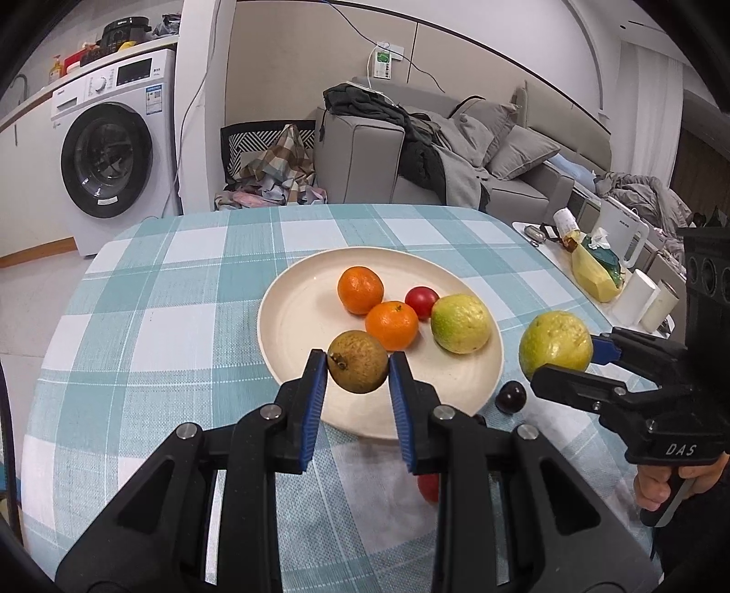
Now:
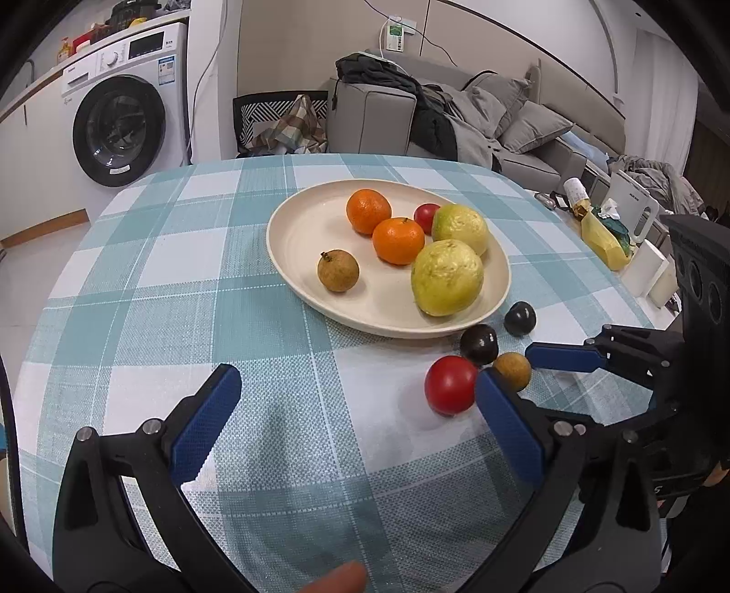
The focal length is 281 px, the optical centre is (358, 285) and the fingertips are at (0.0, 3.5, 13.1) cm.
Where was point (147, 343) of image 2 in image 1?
[149, 435]
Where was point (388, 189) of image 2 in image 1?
[380, 258]
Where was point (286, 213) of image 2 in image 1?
[277, 292]
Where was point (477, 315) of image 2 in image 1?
[472, 408]
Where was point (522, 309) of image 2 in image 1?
[513, 389]
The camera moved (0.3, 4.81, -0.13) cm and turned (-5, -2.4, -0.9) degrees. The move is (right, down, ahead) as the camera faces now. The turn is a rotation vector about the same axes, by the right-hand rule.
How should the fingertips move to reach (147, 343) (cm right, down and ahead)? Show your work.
Same point in image 1: (149, 435)
Lens distortion: too large to triangulate
Estimated depth ≈ 14.1 cm
Right of the camera ≈ -13.7 cm
Down from the camera ≈ 3.7 cm
Offset = (right, down, depth) - fingertips = (-13.7, 3.7, 14.1) - (0.0, 3.5, 13.1) = (-13.7, 0.2, 1.0) cm
Is that point where the fingertips would close? no
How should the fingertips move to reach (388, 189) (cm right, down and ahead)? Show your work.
Same point in image 1: (380, 258)
Lens distortion: too large to triangulate
Estimated depth ≈ 28.5 cm
Right of the camera ≈ 3.2 cm
Down from the camera ≈ -10.2 cm
Offset = (right, down, depth) - fingertips = (3.2, -10.2, 28.5) - (0.0, 3.5, 13.1) = (3.2, -13.7, 15.4) cm
Is that point where the fingertips would close? no
